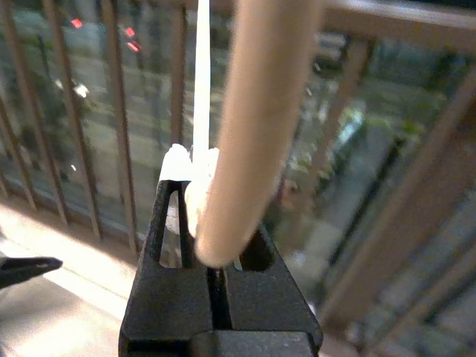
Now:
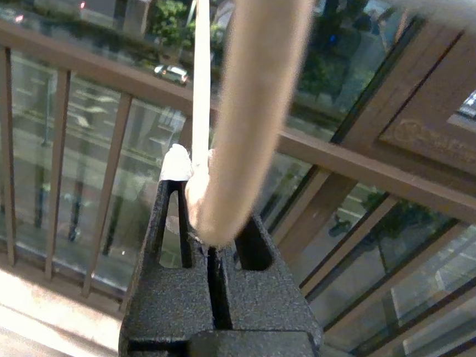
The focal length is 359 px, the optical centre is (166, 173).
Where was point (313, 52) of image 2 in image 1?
out of view
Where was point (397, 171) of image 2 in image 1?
out of view
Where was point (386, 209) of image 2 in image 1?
out of view
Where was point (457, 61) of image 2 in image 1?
out of view
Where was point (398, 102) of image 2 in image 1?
out of view
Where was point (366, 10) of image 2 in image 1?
out of view
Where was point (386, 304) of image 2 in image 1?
out of view
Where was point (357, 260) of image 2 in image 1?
out of view
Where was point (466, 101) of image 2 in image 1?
out of view
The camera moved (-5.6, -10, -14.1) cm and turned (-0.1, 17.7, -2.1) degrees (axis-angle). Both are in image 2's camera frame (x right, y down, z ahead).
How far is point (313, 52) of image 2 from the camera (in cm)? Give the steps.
In image 1: out of view, so can't triangulate
Depth ≈ 57.0 cm
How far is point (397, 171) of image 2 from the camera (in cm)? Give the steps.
In image 1: out of view, so can't triangulate
Depth ≈ 59.5 cm
